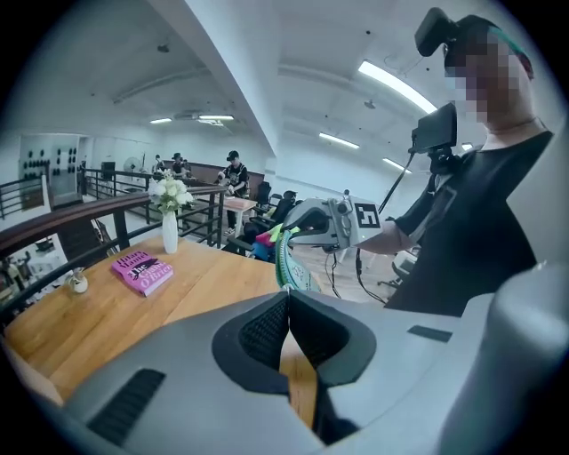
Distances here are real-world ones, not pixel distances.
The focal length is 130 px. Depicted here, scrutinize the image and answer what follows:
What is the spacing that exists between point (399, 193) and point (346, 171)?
7.912ft

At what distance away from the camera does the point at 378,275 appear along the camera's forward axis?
96.27 inches

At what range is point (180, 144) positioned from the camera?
424.1 cm

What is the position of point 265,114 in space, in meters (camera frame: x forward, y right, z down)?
(2.081, -0.384, -2.104)

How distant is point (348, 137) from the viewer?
3778 millimetres

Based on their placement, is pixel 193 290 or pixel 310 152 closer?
pixel 193 290

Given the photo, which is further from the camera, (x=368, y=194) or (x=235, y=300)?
(x=368, y=194)

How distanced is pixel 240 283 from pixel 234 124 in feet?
18.552

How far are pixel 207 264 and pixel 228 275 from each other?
0.122 meters

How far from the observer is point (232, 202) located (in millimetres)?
1959

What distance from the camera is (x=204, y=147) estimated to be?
4.402m

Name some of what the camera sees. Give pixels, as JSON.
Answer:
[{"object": "black headset", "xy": [440, 35]}]

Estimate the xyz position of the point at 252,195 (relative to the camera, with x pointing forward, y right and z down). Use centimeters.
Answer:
(521.3, -134.9, -121.0)

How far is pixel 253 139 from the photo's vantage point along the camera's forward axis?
445.6 cm

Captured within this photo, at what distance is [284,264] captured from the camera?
15.8cm

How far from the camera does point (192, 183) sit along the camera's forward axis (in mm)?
1574

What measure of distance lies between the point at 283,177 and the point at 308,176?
976 millimetres

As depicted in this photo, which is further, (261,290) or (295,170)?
(295,170)
